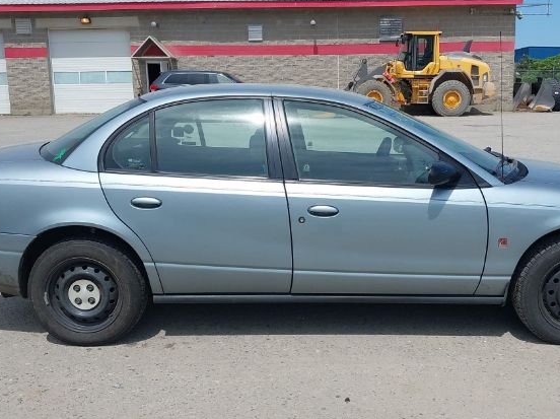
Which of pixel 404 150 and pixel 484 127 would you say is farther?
pixel 484 127

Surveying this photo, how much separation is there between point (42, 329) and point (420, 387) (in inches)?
100

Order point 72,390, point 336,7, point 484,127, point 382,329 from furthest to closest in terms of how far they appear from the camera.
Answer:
point 336,7, point 484,127, point 382,329, point 72,390

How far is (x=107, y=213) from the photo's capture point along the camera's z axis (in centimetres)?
419

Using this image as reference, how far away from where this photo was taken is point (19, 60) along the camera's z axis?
102 ft

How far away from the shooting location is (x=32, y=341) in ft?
14.5

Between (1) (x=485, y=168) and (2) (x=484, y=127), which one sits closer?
(1) (x=485, y=168)

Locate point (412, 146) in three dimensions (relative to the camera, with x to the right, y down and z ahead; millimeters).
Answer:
(831, -394, 4256)

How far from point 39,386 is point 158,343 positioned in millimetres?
788

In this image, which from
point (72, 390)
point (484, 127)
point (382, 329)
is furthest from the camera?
point (484, 127)

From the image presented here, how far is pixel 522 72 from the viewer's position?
48.9 m

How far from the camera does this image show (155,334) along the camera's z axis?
4.51 metres

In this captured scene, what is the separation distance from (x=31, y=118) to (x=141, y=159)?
27865 millimetres

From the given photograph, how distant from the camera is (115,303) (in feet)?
14.2

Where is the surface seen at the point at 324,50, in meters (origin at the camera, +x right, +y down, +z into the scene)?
(1.94, -6.96, 29.97)

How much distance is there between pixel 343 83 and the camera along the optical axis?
30069mm

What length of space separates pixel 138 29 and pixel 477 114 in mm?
15037

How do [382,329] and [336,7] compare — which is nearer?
[382,329]

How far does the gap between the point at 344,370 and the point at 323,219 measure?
0.89 metres

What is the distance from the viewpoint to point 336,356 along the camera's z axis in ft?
13.4

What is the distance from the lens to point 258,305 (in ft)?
16.4

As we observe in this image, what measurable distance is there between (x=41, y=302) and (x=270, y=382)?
1550 mm

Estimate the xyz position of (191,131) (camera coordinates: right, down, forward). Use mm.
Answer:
(-558, -493, 4366)
